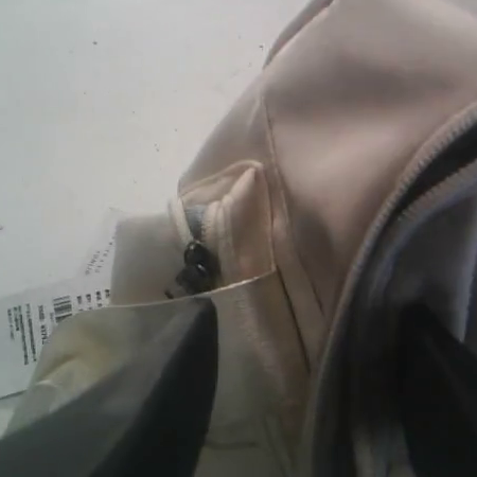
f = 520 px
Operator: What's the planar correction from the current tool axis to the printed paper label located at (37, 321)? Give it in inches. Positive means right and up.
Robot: (-5.4, -3.0)
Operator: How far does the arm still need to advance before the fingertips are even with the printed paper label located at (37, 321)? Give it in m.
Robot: 0.129
